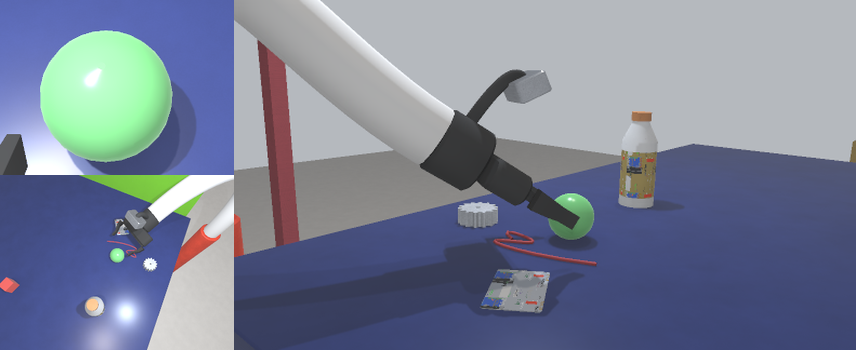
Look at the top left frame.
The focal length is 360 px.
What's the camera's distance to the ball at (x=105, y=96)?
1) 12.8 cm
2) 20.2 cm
1) 12.8 cm
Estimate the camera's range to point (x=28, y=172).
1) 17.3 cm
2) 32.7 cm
1) 17.3 cm
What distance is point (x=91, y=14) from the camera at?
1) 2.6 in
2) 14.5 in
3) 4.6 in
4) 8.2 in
4) 8.2 in
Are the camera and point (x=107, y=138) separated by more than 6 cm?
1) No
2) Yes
2) Yes
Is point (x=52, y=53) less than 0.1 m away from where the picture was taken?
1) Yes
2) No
2) No
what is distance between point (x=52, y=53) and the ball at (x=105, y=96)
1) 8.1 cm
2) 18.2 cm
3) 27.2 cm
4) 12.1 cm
1) 8.1 cm
